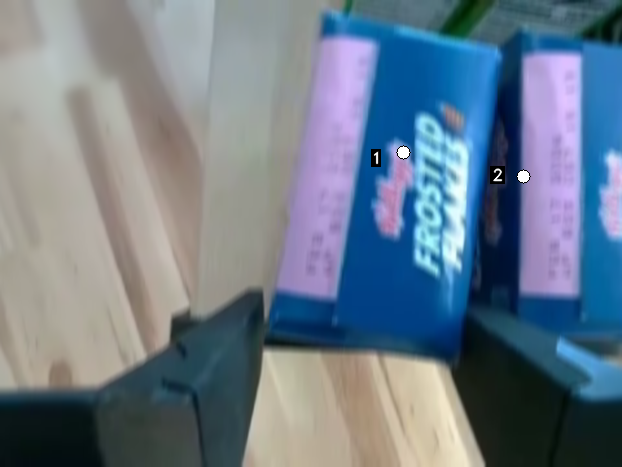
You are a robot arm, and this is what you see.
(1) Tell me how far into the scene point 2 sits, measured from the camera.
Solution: 0.095 meters
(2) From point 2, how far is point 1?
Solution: 0.030 meters
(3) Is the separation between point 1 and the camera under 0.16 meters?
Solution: Yes
